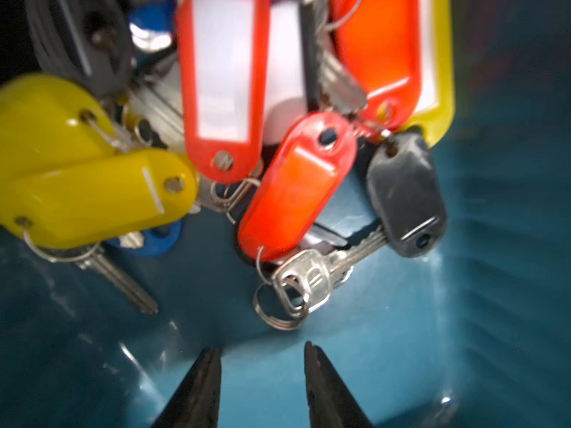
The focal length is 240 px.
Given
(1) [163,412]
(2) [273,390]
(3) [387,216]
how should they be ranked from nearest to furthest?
1. (1) [163,412]
2. (3) [387,216]
3. (2) [273,390]

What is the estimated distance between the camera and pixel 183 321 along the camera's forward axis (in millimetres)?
88

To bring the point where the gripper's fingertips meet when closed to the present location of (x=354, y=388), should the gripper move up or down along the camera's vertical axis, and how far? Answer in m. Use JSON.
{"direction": "down", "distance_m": 0.025}

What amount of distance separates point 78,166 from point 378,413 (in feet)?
0.52

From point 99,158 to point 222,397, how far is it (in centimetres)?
10.2

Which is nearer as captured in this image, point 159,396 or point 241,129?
point 241,129

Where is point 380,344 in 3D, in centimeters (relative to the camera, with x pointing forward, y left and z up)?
(11.1, -4.2, -5.5)

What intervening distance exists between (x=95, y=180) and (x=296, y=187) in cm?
5.3

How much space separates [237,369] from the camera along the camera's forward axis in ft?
0.33

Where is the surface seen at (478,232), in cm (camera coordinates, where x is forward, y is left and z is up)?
(8.6, -6.3, -0.6)

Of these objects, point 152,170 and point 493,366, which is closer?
point 152,170

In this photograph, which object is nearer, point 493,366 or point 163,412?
point 163,412

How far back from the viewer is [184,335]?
0.294 ft

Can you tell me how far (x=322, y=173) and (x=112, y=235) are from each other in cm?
6.1

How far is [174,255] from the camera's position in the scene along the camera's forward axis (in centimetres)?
8.0

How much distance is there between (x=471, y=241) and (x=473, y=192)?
1.7 cm

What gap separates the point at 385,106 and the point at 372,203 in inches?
1.10

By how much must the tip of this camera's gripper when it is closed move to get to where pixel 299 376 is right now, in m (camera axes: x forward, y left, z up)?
(0.015, -0.014, -0.016)

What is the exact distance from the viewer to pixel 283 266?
0.264 ft

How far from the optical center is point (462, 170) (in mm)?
83

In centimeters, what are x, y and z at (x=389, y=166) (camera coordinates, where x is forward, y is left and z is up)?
(7.9, -3.2, 1.4)

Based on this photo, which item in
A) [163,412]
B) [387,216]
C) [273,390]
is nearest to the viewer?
[163,412]

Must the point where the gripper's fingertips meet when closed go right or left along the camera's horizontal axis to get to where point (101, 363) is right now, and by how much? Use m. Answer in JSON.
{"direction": "left", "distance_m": 0.060}

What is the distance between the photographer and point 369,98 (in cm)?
6.9

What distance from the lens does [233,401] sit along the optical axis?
104 millimetres

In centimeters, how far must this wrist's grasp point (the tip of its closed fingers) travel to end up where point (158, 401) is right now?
5.0

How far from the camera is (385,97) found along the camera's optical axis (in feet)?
0.23
